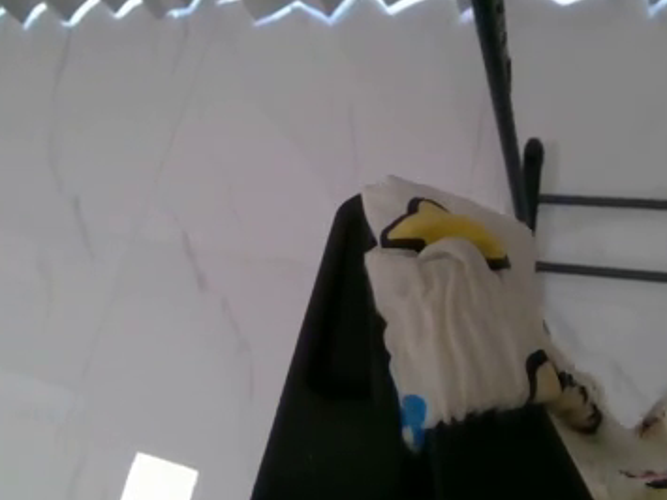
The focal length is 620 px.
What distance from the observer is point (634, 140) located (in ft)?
3.907

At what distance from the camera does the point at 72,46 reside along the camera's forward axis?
6.035 feet

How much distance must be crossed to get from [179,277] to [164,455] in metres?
0.387

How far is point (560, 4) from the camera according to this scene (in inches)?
53.14

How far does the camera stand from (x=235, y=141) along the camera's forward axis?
4.931 ft

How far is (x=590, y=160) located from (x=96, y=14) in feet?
4.970

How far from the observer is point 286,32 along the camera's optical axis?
158.5cm

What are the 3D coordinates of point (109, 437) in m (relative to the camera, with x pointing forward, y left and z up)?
(1.310, 0.475, -0.398)

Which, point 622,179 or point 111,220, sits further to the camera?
point 111,220

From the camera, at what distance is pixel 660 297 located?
3.520 feet

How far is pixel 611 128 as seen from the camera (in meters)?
1.214

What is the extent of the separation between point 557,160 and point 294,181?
0.571 m

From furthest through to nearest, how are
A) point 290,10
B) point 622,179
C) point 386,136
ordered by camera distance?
point 290,10 > point 386,136 > point 622,179

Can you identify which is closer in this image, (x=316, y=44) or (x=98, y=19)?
(x=316, y=44)

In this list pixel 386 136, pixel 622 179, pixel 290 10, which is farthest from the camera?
pixel 290 10

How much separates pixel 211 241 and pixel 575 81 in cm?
87.4

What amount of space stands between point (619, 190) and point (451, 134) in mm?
357

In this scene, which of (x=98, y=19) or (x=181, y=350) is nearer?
(x=181, y=350)

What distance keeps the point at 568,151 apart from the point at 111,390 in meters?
1.095

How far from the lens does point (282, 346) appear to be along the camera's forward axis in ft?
4.092

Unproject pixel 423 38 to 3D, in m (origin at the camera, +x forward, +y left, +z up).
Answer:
(1.437, -0.216, 0.504)

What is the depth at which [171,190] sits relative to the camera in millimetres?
1511

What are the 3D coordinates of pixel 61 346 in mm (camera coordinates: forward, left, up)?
(1440, 640, -228)
